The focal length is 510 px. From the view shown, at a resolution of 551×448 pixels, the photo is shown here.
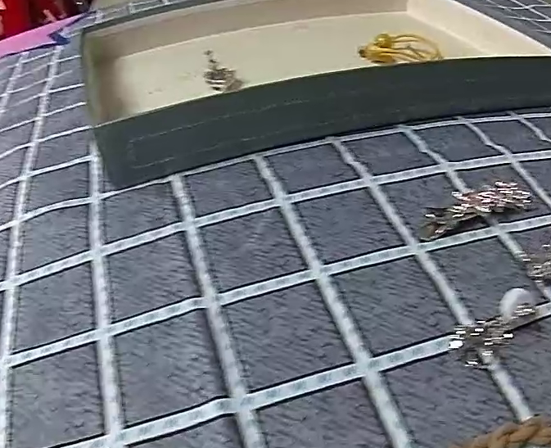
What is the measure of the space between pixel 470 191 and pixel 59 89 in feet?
0.985

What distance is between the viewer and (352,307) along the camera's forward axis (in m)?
0.166

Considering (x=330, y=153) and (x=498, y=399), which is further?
(x=330, y=153)

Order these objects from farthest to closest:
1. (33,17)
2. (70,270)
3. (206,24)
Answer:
(33,17), (206,24), (70,270)

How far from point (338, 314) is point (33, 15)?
97.0 cm

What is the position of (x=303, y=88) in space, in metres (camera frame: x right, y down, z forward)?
(0.013, -0.064, 0.232)

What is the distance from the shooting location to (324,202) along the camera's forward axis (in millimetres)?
212

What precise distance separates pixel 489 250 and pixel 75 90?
30.1 centimetres

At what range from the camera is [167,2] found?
0.551 metres

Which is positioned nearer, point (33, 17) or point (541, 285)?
point (541, 285)

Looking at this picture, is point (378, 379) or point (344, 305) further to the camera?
point (344, 305)

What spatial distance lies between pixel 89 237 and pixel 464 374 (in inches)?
6.16

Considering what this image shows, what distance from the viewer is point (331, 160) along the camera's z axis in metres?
0.236

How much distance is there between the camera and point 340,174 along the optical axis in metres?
0.228

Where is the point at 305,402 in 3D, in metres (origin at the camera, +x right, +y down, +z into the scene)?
(0.009, 0.051, 0.139)

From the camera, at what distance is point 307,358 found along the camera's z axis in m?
0.151

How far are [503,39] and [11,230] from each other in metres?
0.350

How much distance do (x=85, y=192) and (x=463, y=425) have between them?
0.637ft

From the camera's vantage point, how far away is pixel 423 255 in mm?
185

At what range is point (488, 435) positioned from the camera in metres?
0.123

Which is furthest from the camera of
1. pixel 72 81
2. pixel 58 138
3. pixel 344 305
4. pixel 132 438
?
pixel 72 81

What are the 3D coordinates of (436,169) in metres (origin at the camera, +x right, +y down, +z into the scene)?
(0.075, -0.028, 0.229)

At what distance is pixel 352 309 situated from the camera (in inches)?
6.52
